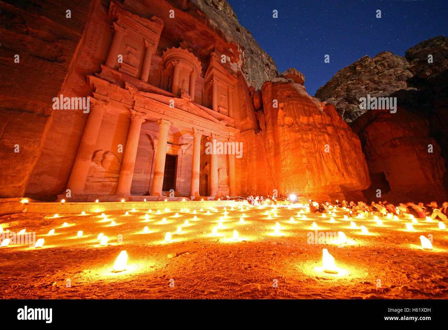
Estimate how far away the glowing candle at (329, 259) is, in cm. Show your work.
Edge pixels: (324, 248), (331, 273)
Real size: about 33.8 cm
Apparent size = sqrt((331 - 324)^2 + (273 - 248)^2) = 26 px
Focal length: about 170 px
Distance = focal length * real size / apparent size = 170 * 33.8 / 26 = 221.0 cm
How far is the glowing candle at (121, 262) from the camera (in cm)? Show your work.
Edge pixels: (122, 250), (119, 272)
Real size: about 29.1 cm
Apparent size = sqrt((122 - 119)^2 + (272 - 250)^2) = 22 px
Distance = focal length * real size / apparent size = 170 * 29.1 / 22 = 224.9 cm
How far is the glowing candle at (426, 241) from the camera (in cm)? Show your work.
Edge pixels: (423, 235), (426, 249)
Real size: about 27.2 cm
Apparent size = sqrt((426 - 423)^2 + (249 - 235)^2) = 14 px
Distance = focal length * real size / apparent size = 170 * 27.2 / 14 = 330.3 cm
